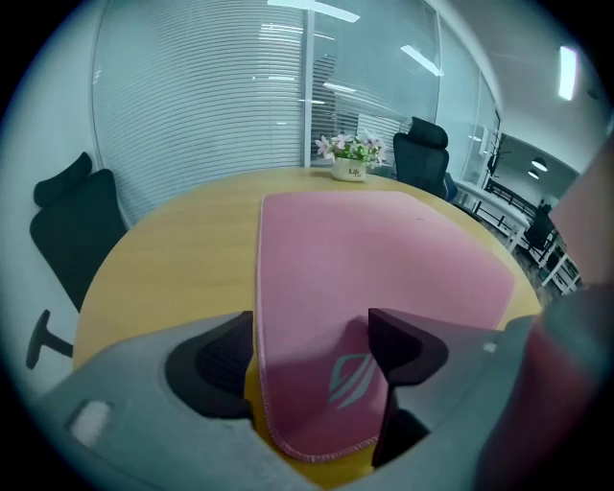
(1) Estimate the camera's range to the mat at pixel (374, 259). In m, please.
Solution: About 0.171 m.
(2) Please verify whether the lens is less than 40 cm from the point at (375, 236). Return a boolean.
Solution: True
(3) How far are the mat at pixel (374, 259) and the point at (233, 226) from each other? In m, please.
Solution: About 0.224 m.
